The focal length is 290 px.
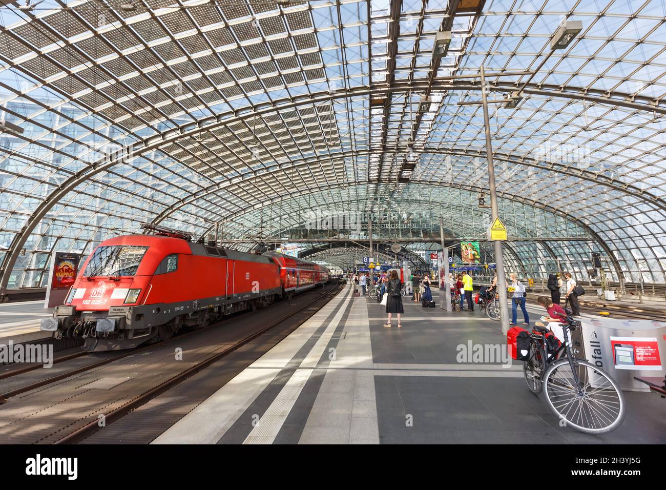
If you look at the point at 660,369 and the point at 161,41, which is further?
the point at 161,41

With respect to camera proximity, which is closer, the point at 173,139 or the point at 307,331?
the point at 307,331

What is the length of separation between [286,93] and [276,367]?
67.8 ft

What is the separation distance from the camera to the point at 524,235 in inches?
1740

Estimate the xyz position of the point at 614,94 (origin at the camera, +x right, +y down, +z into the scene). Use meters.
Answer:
(19.45, -10.42, 19.81)

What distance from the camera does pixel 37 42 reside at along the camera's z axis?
13797 millimetres

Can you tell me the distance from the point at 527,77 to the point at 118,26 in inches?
959

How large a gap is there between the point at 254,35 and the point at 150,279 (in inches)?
582

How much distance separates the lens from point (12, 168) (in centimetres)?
2069

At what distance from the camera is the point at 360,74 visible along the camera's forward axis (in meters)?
19.5

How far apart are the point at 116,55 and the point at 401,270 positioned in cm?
2246

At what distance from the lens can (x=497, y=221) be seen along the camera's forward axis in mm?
8055

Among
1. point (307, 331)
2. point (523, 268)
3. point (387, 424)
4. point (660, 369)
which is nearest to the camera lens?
point (387, 424)

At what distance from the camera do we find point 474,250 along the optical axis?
2995cm

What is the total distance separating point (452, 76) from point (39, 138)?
27.0 meters

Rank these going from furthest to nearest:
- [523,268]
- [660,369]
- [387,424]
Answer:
1. [523,268]
2. [660,369]
3. [387,424]

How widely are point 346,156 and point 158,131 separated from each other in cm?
1861

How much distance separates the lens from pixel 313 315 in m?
13.7

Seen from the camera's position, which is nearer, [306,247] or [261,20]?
[261,20]

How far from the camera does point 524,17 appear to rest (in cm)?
1526

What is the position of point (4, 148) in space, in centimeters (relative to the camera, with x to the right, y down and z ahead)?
(-2169, -637, 1892)

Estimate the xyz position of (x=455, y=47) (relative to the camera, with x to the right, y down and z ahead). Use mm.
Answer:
(7337, -11829, 17219)

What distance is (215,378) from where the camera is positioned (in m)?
5.33
